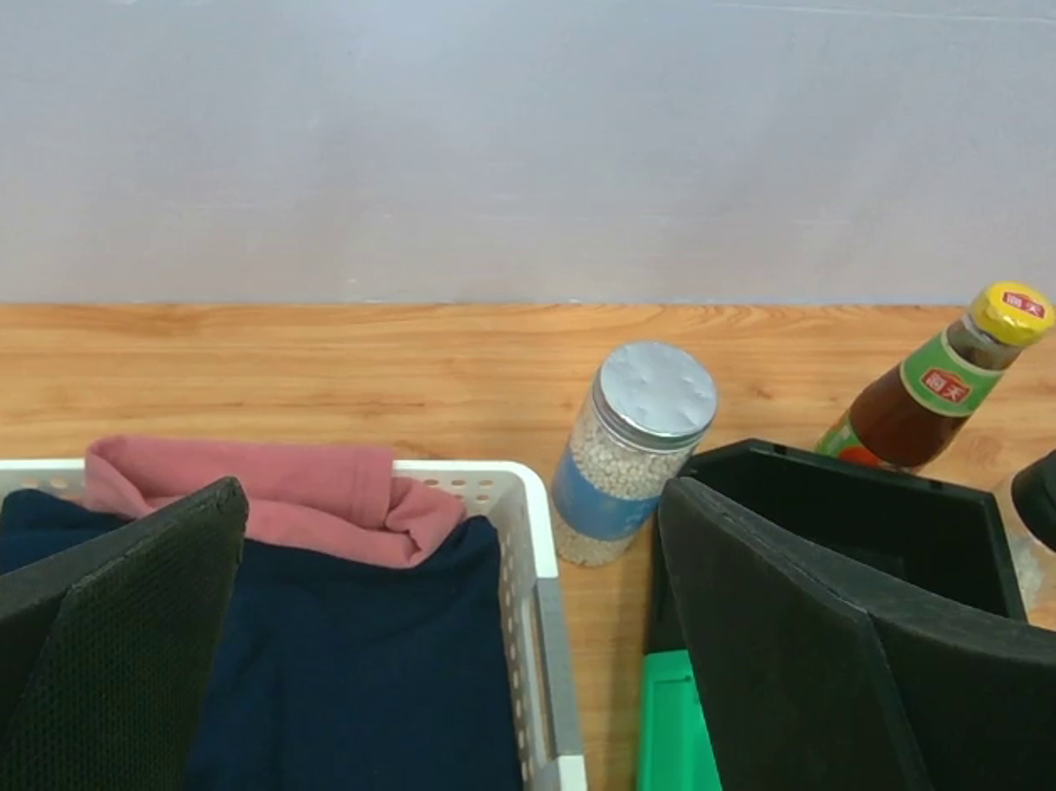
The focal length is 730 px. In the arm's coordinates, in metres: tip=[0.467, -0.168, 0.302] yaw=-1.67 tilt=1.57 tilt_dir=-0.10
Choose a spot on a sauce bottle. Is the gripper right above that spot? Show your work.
Sauce bottle: pixel (904, 420)
Where the gripper would land: (413, 760)
Error right in the picture ≈ 0.254 m
Error up in the picture ≈ 0.163 m
Picture right, in the arm's axes = (cos(yaw), sin(yaw)) = (cos(-1.67), sin(-1.67)) = (-0.099, -0.995)
Picture up, in the arm's axes = (-sin(yaw), cos(yaw)) = (0.995, -0.099)
Move = error right × picture right + error up × picture up = 0.254 × (-0.099, -0.995) + 0.163 × (0.995, -0.099) = (0.137, -0.269) m
New position = tip + move = (0.467, -0.168) + (0.137, -0.269) = (0.604, -0.437) m
Distance to move = √(0.137² + (-0.269)²) = 0.302 m
Lined up (within 0.02 m)? 0.302 ≥ 0.02, so no
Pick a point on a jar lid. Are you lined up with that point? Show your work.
Jar lid: pixel (657, 397)
Where the gripper would land: (413, 760)
Error right in the picture ≈ 0.103 m
Error up in the picture ≈ 0.136 m
Picture right, in the arm's axes = (cos(yaw), sin(yaw)) = (cos(-1.67), sin(-1.67)) = (-0.099, -0.995)
Picture up, in the arm's axes = (-sin(yaw), cos(yaw)) = (0.995, -0.099)
Move = error right × picture right + error up × picture up = 0.103 × (-0.099, -0.995) + 0.136 × (0.995, -0.099) = (0.125, -0.116) m
New position = tip + move = (0.467, -0.168) + (0.125, -0.116) = (0.592, -0.284) m
Distance to move = √(0.125² + (-0.116)²) = 0.171 m
Lined up (within 0.02 m)? 0.171 ≥ 0.02, so no
